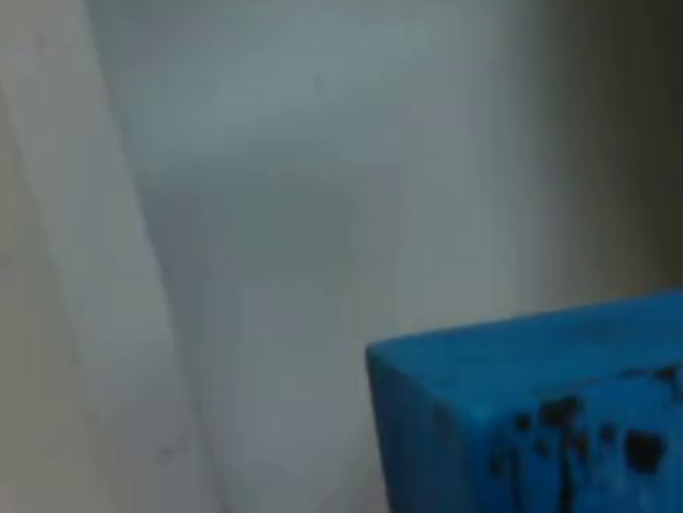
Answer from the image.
Tell me how far into the scene pixel [213, 186] sits, measured from the camera. No need to be exact.
Approx. 8 inches
How far away from the viewer does pixel [293, 137] sit? No need to be exact.
Approx. 8 inches
Depth of pixel [587, 54] from the viewer? No need to be exact.
Approx. 10 inches
What's the distance to pixel [108, 180] from the camera position? No need to be exact.
Approx. 5 inches
